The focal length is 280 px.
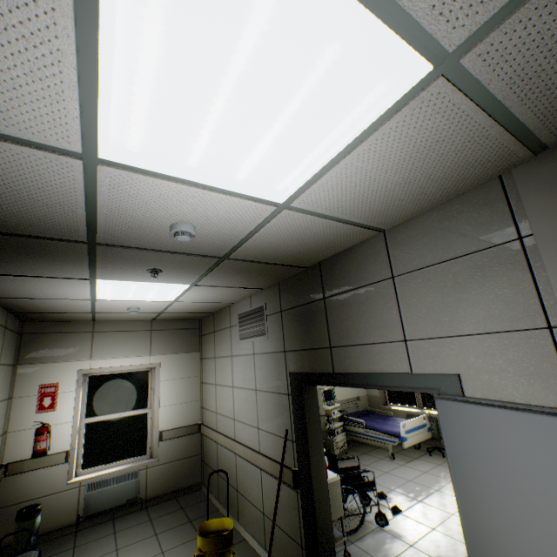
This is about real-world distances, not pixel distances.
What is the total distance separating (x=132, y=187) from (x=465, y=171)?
179 centimetres

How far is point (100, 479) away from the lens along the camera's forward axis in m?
4.70

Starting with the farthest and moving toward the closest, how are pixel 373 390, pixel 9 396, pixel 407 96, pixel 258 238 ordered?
1. pixel 373 390
2. pixel 9 396
3. pixel 258 238
4. pixel 407 96

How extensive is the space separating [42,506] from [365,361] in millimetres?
5501

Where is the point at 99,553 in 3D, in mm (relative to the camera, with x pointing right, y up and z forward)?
(-2445, -3753, 3807)

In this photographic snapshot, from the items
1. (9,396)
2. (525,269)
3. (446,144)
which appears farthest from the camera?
(9,396)

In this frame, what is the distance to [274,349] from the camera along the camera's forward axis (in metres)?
3.57

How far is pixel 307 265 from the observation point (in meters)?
2.97

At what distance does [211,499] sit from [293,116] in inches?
242

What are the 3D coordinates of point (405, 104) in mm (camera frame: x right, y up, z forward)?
(494, 681, 1087)

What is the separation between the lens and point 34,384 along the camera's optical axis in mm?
4574

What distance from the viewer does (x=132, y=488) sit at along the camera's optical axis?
4.79m

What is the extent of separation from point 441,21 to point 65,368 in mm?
6240

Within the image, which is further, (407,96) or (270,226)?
(270,226)

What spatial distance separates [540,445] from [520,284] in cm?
78

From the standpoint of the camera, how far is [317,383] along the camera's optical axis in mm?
2844

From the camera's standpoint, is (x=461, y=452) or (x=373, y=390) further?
(x=373, y=390)

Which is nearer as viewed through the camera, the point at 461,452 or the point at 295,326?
the point at 461,452

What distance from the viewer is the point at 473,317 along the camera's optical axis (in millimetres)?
1695

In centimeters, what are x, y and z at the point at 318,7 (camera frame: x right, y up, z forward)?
(11, 72, 74)

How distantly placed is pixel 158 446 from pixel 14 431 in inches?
86.8

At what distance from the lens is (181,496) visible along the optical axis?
520 cm

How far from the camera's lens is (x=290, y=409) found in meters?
3.20
